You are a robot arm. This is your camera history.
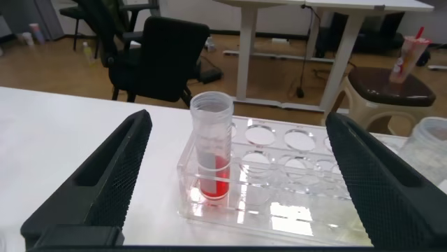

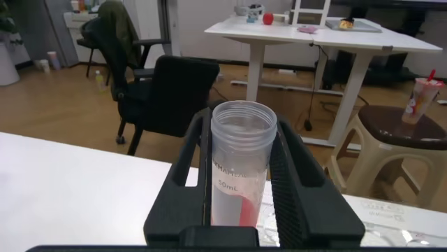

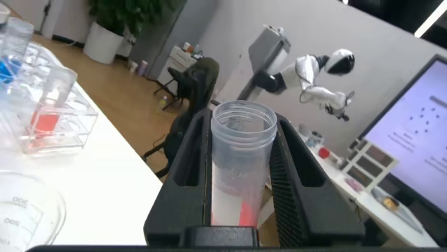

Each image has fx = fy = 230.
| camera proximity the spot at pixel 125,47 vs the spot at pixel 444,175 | the spot at pixel 444,175 |
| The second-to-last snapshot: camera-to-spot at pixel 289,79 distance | 267.2 cm |
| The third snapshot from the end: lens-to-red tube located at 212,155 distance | 16.9 cm |
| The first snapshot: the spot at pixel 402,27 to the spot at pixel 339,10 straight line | 203.3 cm |
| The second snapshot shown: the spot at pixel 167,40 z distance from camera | 134.1 cm |
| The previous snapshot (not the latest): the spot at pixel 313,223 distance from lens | 7.5 cm |
